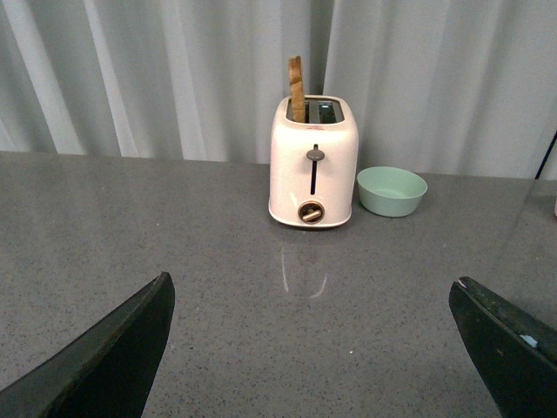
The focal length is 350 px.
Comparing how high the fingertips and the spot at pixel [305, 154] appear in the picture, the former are lower.
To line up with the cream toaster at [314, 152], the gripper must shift right.
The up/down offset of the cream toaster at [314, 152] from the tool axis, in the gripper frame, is 9 cm down.
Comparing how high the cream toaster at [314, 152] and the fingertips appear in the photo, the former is higher.
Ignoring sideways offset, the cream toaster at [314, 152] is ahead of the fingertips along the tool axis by 36 cm.
